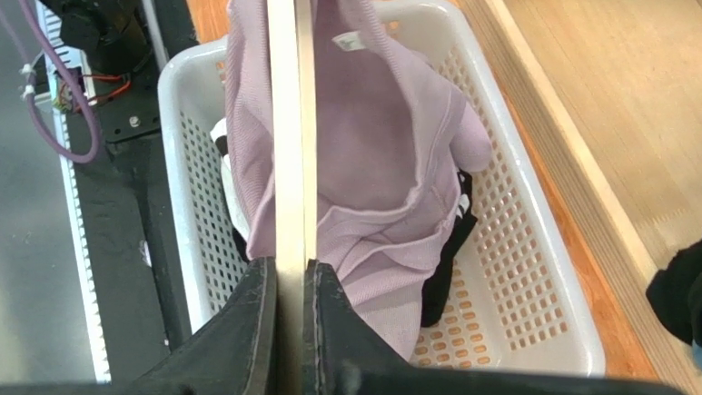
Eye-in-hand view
Seen from the camera, point (249, 394) lies at a depth of 3 inches.
From the lens, point (501, 206) is about 19 inches away.
By my estimate, point (482, 30) is 24 inches from the camera.
The depth at point (85, 64) is 24 inches.
Point (625, 328) sits 20 inches from the camera.
Point (535, 31) and point (482, 30) are 2 inches apart.
